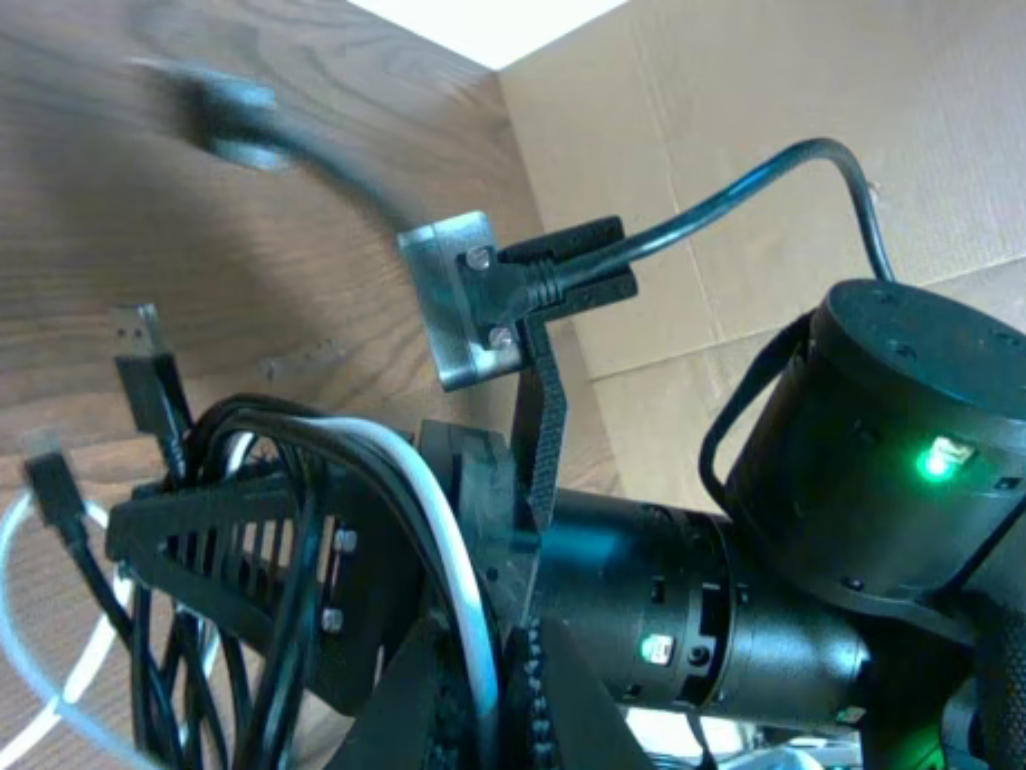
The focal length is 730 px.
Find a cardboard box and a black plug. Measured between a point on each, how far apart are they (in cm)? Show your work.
Cardboard box: at (1011, 108), depth ≈ 70.0 cm
Black plug: at (148, 371), depth ≈ 18.2 cm
Offset across the image ≈ 65.5 cm
Depth offset = 70.0 − 18.2 = 51.8 cm
Straight-line distance = √(offset across the image² + depth offset²) = √(65.5² + 51.8²) = 83.5 cm
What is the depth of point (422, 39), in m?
0.76
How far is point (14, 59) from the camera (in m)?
0.36
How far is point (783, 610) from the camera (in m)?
0.18
